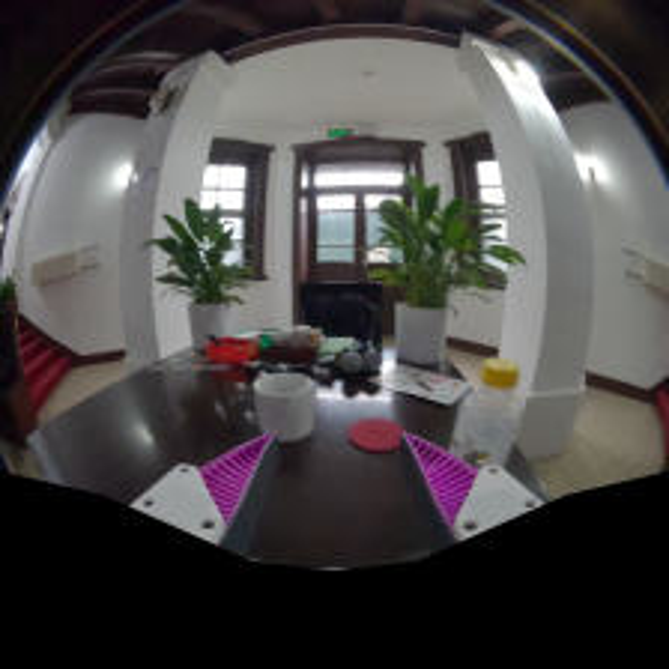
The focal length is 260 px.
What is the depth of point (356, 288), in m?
1.286
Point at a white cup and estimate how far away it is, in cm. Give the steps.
Location: (285, 404)
Edge pixels: (255, 407), (315, 407)
Size in the image = 315 - 255 = 60 px
Real size ≈ 8.8 cm
Depth = focal length * real size / size in the image = 260 * 8.8 / 60 = 38.1 cm
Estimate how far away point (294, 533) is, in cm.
20.0
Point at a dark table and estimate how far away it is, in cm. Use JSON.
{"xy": [330, 503], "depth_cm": 24.7}
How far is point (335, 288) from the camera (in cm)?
130.9
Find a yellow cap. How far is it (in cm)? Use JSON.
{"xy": [500, 374], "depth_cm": 19.4}
